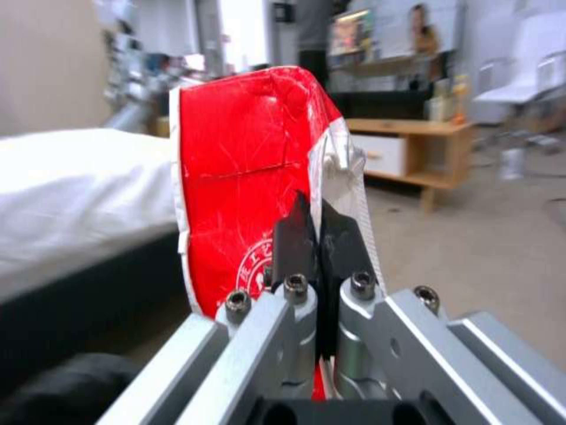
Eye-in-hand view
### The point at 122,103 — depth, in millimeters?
Approximately 2736 millimeters.

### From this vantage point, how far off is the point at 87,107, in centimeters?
Depth: 327.7 centimeters.

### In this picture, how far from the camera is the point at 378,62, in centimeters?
About 302.6 centimeters from the camera.

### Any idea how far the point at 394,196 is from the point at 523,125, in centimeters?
193.4 centimeters

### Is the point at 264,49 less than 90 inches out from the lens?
no

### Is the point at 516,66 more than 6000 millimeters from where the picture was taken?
no

